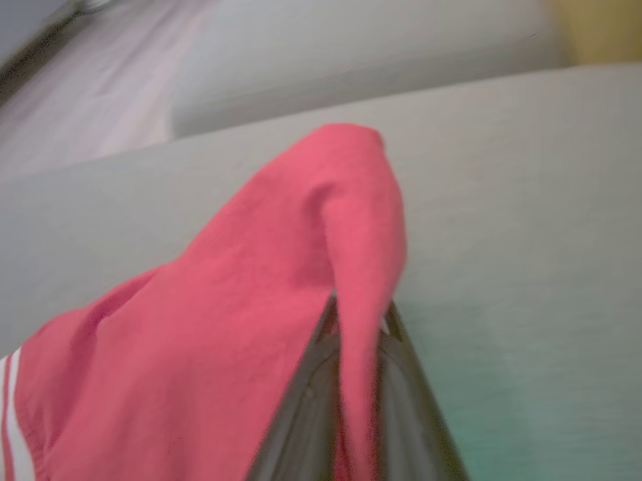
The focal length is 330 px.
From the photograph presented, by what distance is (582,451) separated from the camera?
4.34 inches

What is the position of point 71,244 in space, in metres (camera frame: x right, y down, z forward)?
(-0.208, 0.004, 0.292)

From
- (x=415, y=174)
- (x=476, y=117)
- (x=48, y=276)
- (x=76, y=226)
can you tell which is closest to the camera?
(x=415, y=174)

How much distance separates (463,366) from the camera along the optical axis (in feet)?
0.463

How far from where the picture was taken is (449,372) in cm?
14.2

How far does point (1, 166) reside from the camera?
5.078 ft

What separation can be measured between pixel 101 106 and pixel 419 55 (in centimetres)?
170.0

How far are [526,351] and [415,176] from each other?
0.428 ft

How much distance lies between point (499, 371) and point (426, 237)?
82mm

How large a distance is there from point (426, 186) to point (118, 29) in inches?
114.02

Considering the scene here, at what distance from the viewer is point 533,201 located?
184 mm

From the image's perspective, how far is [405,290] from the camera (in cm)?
17.2

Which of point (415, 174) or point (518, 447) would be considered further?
point (415, 174)

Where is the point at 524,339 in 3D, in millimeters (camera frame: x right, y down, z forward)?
(94, 46, 140)

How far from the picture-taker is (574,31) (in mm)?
382

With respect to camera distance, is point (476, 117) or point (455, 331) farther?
point (476, 117)

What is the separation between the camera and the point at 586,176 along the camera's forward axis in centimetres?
18.7

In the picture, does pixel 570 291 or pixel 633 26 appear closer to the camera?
pixel 570 291

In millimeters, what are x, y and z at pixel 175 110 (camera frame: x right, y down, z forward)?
(-207, -185, 506)

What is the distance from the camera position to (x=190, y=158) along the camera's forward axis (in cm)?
32.8

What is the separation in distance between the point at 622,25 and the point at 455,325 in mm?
408

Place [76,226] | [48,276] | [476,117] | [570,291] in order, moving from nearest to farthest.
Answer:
1. [570,291]
2. [476,117]
3. [48,276]
4. [76,226]

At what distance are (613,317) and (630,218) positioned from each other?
6.4cm
